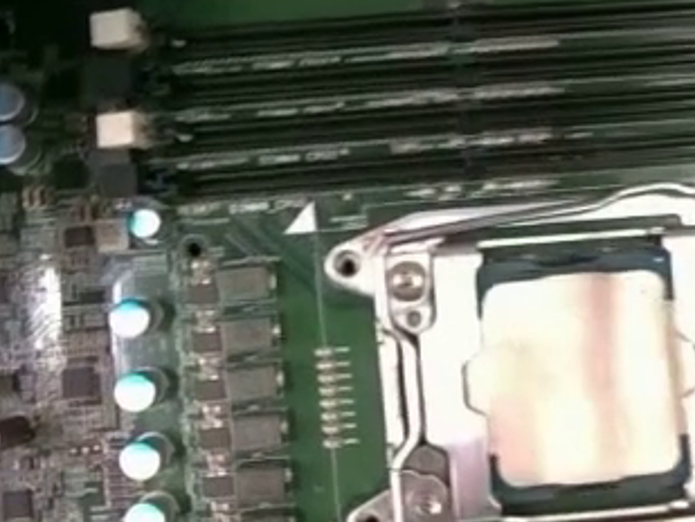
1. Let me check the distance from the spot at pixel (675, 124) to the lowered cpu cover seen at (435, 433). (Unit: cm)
About 8.5 cm, straight-line.
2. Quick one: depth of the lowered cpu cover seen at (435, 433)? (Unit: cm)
I'd estimate 18.5 cm.
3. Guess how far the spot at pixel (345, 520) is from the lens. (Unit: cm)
Maybe 19.1 cm.
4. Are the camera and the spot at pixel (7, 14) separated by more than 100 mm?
Yes.
